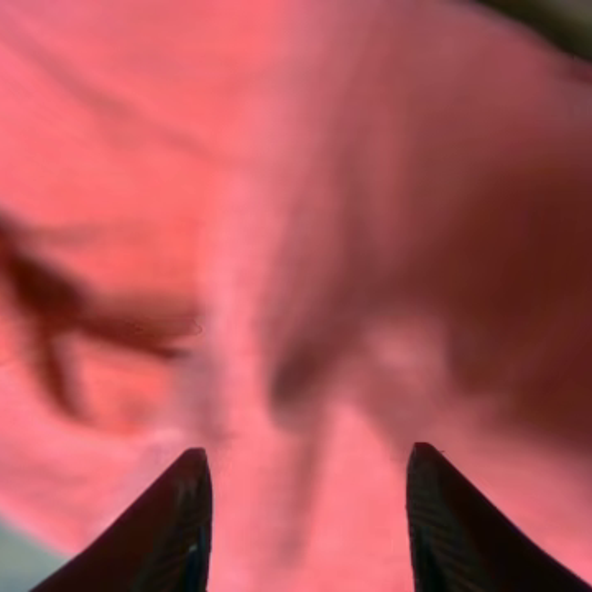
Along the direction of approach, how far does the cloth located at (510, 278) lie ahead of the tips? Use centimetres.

About 4.4 cm, forward only.

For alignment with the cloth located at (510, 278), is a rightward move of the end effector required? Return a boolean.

True

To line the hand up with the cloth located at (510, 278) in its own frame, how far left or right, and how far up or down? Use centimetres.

You'd move 4.8 cm right and 2.2 cm up.

